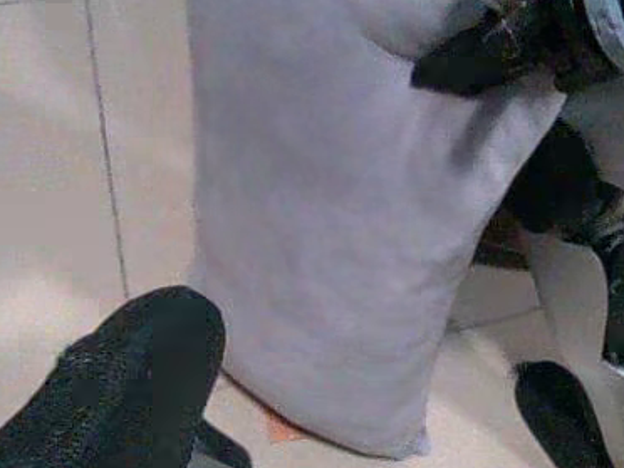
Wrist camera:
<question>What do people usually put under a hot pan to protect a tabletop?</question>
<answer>A trivet</answer>
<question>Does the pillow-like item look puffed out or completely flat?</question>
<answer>Puffed out</answer>
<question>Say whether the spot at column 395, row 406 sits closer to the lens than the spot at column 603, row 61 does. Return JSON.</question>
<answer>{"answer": false}</answer>
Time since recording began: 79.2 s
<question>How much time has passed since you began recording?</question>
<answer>79.2 s</answer>
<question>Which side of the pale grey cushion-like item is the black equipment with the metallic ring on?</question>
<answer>The upper right</answer>
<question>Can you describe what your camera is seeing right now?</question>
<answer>A large, plump, pale grey item that looks like a pillow takes up the middle of the view, above a light tiled floor. Dark gripper-like parts reach in from the lower corners, and more black equipment is visible at the upper right. The picture is somewhat blurry.</answer>
